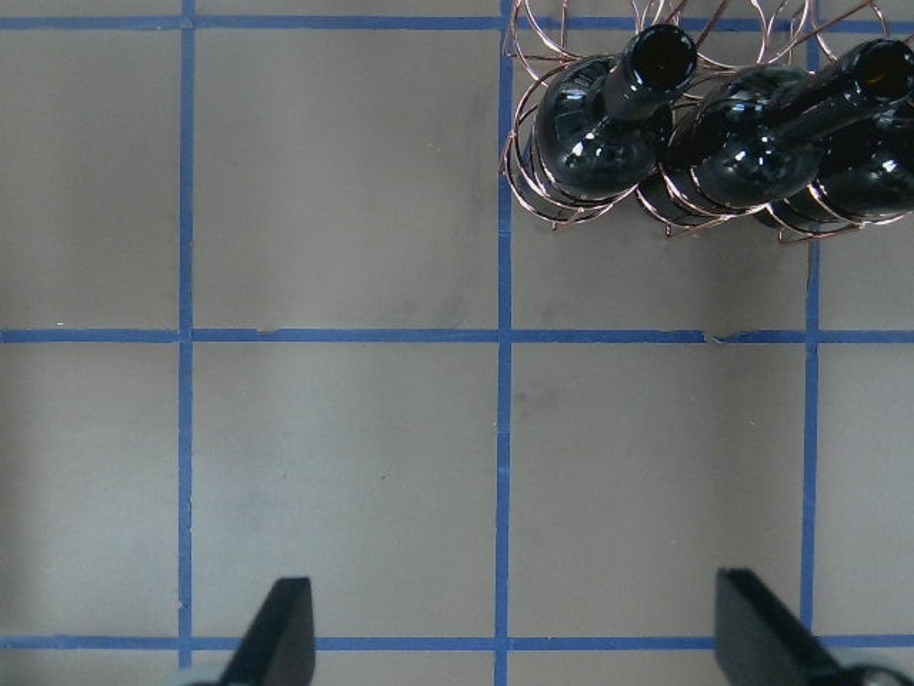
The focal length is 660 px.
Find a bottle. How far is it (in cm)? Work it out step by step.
Location: (747, 149)
Edges: (736, 74), (814, 176)
Apparent size = sqrt((814 - 736)^2 + (176 - 74)^2) = 128 px
Physical size: about 6.8 cm
Distance from the camera = focal length * physical size / apparent size = 660 * 6.8 / 128 = 35.1 cm
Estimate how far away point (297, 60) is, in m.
0.502
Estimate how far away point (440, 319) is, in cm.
50.7
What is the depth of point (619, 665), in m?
0.514
